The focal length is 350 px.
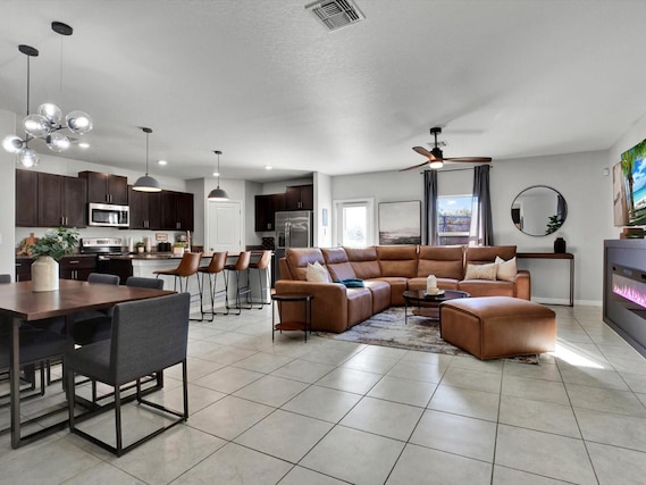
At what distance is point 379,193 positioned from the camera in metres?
7.73

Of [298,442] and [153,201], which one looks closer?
[298,442]

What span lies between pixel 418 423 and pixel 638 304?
113 inches

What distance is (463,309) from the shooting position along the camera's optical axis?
3.52 m

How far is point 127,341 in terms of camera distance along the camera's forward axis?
1.94 meters

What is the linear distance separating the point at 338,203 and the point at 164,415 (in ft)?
21.0

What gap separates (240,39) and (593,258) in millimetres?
6450

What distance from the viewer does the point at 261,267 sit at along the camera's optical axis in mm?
6070

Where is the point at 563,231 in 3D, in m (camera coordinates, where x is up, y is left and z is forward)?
(0.20, -4.30, 6.03)

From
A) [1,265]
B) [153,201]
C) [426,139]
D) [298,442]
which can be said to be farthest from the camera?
[153,201]

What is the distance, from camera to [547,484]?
159 cm

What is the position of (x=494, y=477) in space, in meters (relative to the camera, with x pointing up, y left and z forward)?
(-1.14, -0.84, 1.66)

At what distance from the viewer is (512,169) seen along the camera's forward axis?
6.41m

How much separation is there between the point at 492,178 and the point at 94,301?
21.7 feet

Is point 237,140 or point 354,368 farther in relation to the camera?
point 237,140

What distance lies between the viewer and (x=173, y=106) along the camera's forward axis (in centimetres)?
398

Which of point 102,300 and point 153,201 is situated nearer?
point 102,300

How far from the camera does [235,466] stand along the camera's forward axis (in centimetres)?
182

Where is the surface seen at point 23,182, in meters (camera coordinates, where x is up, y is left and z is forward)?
(0.95, 4.74, 5.70)

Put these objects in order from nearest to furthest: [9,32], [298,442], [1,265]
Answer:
[298,442] < [9,32] < [1,265]

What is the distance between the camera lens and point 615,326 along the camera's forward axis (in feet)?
13.4

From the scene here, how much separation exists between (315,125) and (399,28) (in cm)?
224

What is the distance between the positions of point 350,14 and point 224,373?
118 inches
